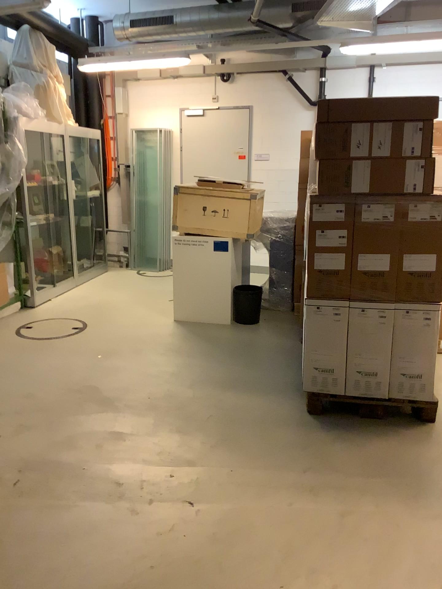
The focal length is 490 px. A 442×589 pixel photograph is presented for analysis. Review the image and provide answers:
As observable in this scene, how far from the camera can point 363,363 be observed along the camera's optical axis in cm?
302

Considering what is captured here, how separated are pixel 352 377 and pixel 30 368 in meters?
2.41

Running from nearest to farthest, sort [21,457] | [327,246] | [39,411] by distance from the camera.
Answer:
1. [21,457]
2. [327,246]
3. [39,411]

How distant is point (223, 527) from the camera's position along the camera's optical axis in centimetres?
215

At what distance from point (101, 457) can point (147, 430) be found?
0.35m

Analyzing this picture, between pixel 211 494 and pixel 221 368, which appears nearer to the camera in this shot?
pixel 211 494

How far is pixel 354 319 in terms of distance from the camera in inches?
116

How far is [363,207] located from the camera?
9.28ft

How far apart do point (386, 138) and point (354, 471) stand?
1.81 m

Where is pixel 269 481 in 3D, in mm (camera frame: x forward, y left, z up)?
(2463, -248, -970)

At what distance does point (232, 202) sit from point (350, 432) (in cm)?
258

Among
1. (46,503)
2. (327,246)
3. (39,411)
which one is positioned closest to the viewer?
(46,503)

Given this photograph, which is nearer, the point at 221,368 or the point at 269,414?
the point at 269,414

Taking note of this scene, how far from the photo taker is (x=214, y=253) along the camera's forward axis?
4809mm

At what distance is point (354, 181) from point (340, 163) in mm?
132

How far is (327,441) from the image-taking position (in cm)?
281

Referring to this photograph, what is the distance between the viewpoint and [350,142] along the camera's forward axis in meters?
2.77

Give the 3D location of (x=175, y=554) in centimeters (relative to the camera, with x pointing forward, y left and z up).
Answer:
(201, 18, -109)

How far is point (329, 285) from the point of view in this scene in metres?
2.96

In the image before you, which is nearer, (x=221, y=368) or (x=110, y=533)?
(x=110, y=533)

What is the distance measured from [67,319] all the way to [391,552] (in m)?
3.75

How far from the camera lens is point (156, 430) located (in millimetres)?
2930

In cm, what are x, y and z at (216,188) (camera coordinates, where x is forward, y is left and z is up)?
(478, 4, 97)
